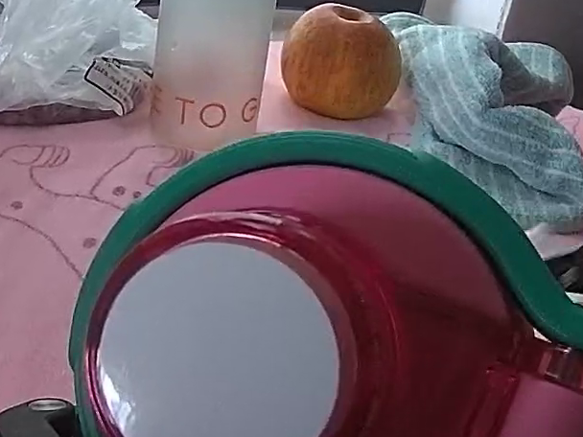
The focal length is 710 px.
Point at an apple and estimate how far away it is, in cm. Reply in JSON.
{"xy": [341, 62], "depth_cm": 44.6}
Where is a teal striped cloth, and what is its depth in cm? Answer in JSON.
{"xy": [490, 102], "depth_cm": 39.9}
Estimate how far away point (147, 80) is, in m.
0.394
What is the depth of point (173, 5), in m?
0.356
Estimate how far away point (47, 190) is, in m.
0.321
